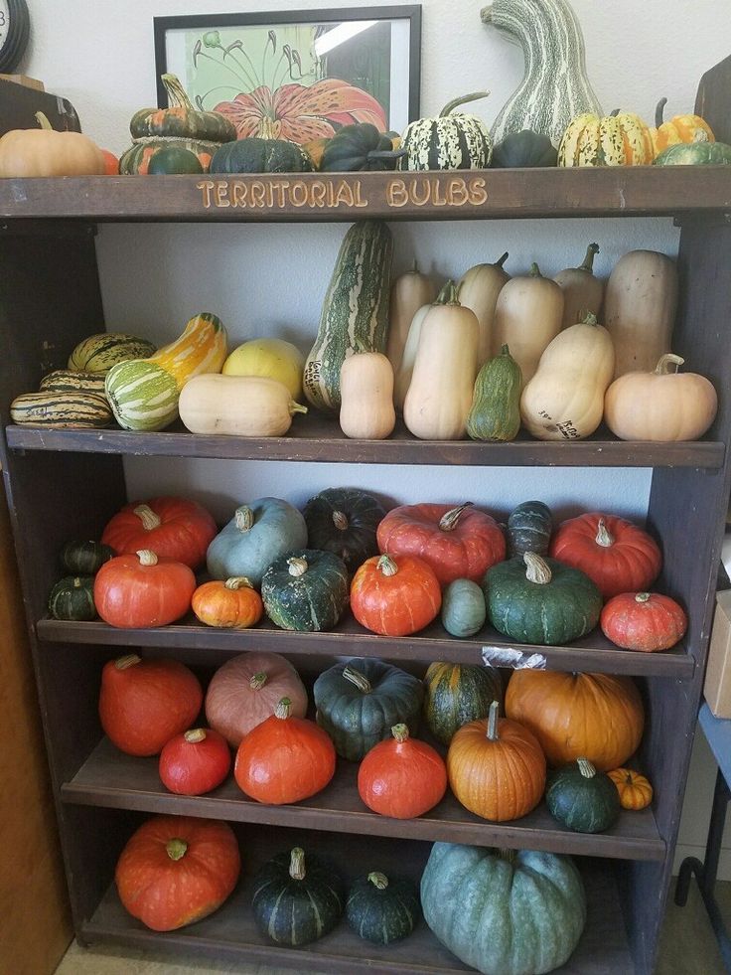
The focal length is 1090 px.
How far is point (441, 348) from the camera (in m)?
1.857
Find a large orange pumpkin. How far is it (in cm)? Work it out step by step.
Location: (578, 715)
Edge pixels: (506, 694), (642, 734)
Size in pixels = sqrt((642 - 506)**2 + (734 - 694)**2) = 142 px
Physical size ~ 27.9 cm
Distance from the camera = focal length * physical size / size in pixels = 1090 * 27.9 / 142 = 214.2 cm
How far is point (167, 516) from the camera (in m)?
2.228
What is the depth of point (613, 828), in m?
2.027
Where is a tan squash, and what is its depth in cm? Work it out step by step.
Location: (443, 373)
Edge pixels: (433, 438), (453, 283)
Size in pixels = sqrt((453 - 433)**2 + (438 - 283)**2) = 156 px
Physical size ~ 26.7 cm
Distance from the camera = focal length * physical size / size in pixels = 1090 * 26.7 / 156 = 186.6 cm
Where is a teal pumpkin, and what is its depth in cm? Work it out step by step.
Location: (503, 906)
Edge pixels: (421, 883), (582, 930)
Size in pixels = sqrt((582 - 421)**2 + (930 - 883)**2) = 168 px
Physical size ~ 31.9 cm
Distance from the camera = focal length * physical size / size in pixels = 1090 * 31.9 / 168 = 207.0 cm
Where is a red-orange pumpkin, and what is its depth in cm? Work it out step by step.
Location: (177, 871)
Edge pixels: (122, 901), (235, 838)
Size in pixels = sqrt((235 - 122)**2 + (901 - 838)**2) = 129 px
Physical size ~ 26.5 cm
Distance from the camera = focal length * physical size / size in pixels = 1090 * 26.5 / 129 = 223.9 cm
